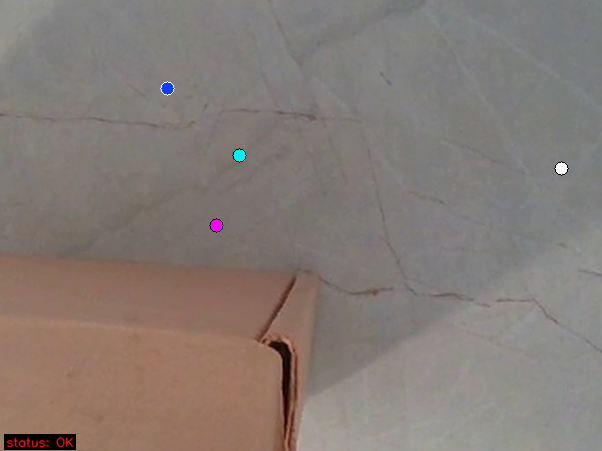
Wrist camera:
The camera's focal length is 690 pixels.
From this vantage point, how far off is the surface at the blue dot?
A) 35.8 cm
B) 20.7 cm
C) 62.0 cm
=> B
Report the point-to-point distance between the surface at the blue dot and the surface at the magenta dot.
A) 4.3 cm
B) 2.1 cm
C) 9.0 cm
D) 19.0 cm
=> A
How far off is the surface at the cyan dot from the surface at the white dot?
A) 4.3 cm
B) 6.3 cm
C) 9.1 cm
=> C
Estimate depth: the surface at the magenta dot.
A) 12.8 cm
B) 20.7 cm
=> B
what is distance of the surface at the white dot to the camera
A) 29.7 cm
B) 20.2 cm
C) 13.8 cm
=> B
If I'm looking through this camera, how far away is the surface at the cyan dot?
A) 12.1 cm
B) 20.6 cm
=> B
